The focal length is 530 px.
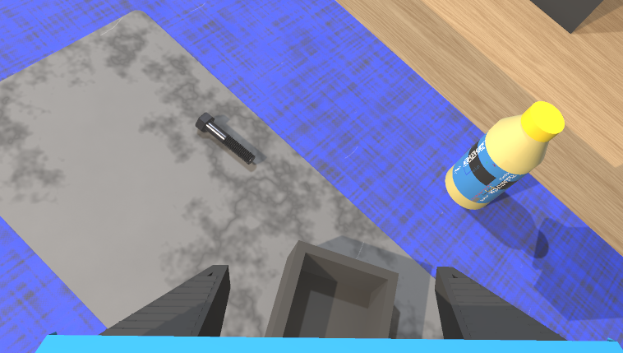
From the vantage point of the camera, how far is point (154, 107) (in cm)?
47.0

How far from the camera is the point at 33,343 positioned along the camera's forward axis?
0.367 meters

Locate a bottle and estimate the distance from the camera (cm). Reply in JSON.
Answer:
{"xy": [503, 155], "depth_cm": 43.0}

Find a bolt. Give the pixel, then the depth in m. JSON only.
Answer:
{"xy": [223, 137], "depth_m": 0.460}

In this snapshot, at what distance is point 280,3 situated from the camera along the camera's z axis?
1.854 feet

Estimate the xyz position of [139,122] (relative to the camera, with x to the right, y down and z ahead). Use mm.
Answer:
(-148, -47, 460)

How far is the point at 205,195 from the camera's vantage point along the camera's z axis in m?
0.444

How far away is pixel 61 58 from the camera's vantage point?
1.539 feet

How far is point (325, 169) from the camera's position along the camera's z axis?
19.13 inches

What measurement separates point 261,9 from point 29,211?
298 mm

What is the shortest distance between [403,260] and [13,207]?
31.3 centimetres

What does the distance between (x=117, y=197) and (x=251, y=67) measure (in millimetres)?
181

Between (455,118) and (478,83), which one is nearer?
(455,118)

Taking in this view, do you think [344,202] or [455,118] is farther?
[455,118]

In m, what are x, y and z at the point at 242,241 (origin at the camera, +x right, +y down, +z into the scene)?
(-0.056, 0.053, 0.434)

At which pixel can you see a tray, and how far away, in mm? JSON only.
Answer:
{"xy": [332, 297], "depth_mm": 428}

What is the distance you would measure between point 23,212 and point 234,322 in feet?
0.584

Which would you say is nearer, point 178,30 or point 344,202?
point 344,202

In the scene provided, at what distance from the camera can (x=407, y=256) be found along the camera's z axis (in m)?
0.465

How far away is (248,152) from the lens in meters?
0.461
